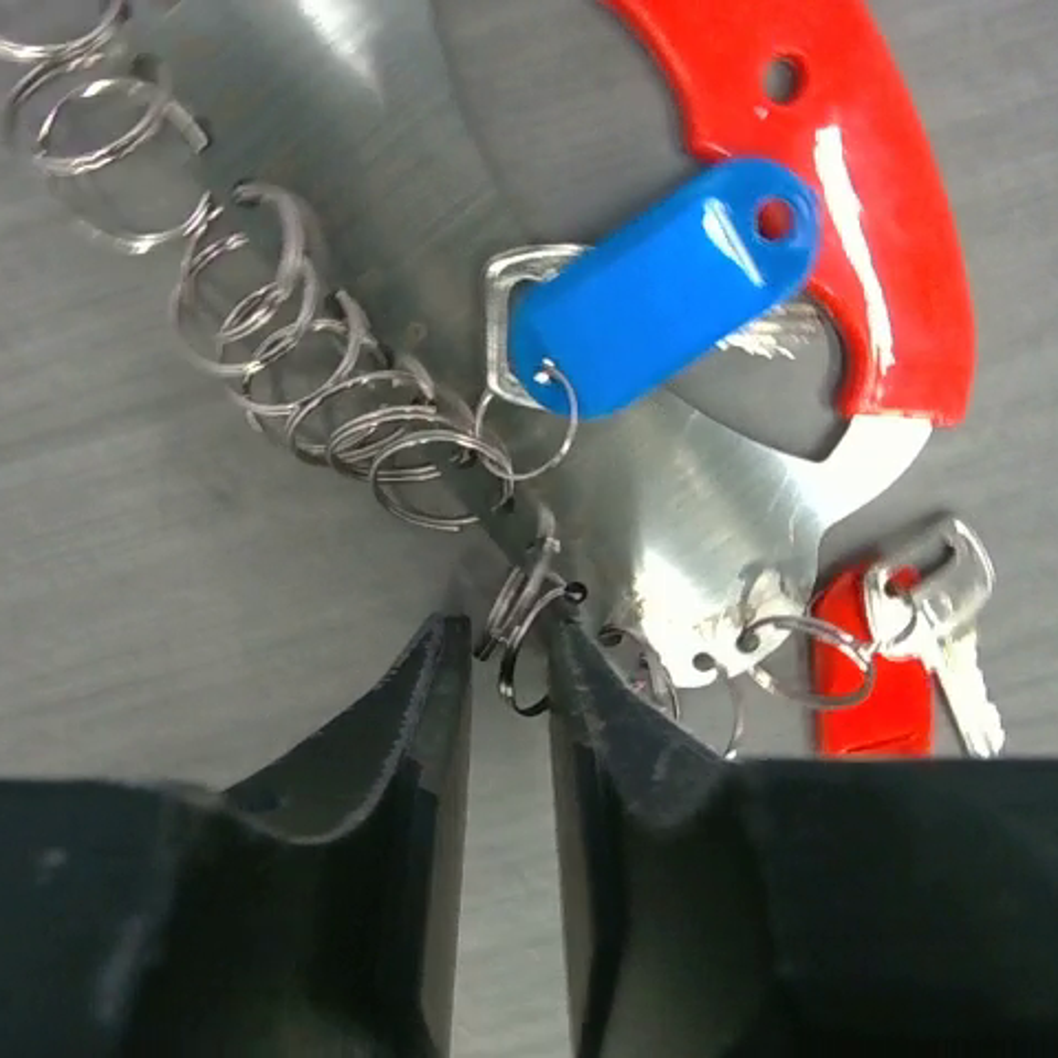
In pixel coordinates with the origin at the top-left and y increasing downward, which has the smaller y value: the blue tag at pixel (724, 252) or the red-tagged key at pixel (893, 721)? the blue tag
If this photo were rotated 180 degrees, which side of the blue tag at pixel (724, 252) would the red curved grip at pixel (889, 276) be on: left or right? left
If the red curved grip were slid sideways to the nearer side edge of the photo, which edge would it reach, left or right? right
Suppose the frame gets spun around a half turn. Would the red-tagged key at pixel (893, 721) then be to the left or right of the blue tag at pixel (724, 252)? left
